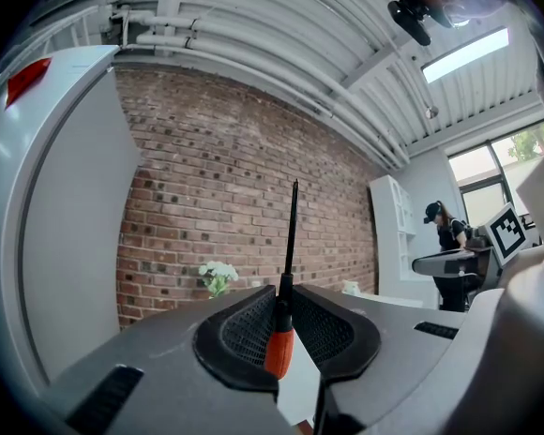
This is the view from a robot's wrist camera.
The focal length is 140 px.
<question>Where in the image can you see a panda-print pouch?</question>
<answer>No panda-print pouch in view.</answer>
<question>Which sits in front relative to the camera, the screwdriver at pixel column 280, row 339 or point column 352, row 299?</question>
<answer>Point column 352, row 299.</answer>
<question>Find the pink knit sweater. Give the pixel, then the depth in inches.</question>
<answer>No pink knit sweater in view.</answer>
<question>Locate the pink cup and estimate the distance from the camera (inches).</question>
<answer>Not in view.</answer>
